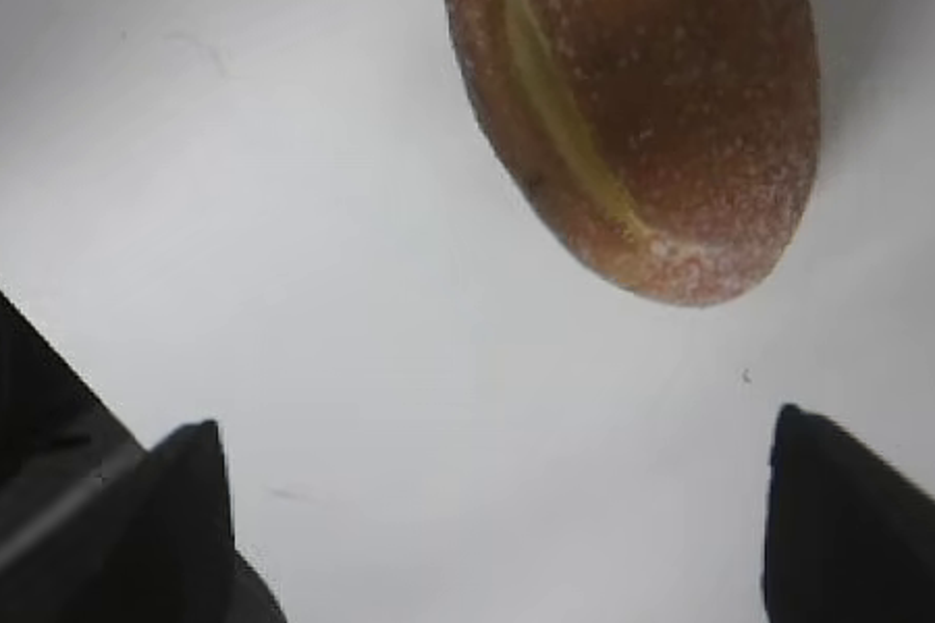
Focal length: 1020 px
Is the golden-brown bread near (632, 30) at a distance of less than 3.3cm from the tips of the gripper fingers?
No.

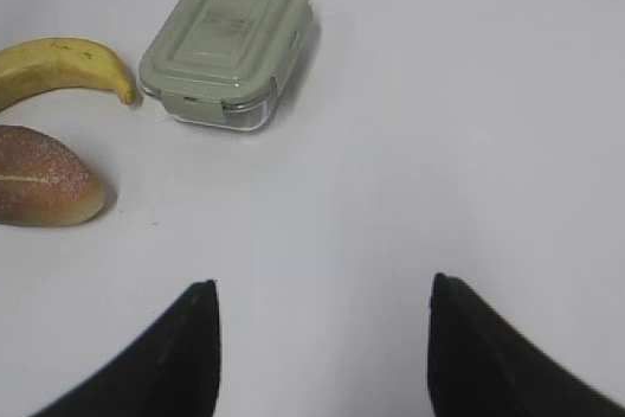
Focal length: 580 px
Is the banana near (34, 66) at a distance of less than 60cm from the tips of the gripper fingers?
Yes.

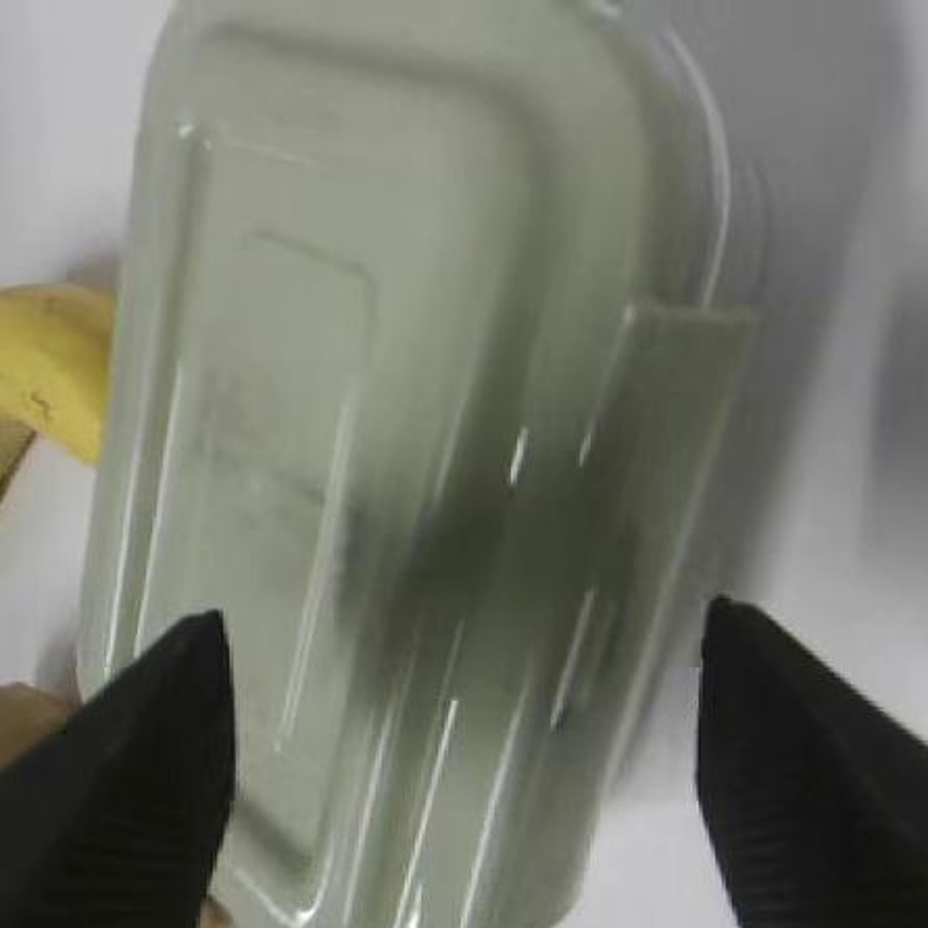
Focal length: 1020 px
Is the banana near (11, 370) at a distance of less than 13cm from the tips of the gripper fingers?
No.

